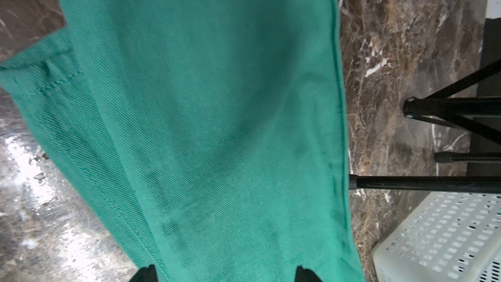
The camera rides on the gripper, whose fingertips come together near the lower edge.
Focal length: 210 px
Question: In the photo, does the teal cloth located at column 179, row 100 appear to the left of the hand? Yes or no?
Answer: yes

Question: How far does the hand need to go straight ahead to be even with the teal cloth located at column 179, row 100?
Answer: 9.5cm

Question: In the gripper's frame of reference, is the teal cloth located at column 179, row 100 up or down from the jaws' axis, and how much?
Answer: up: 5.8cm

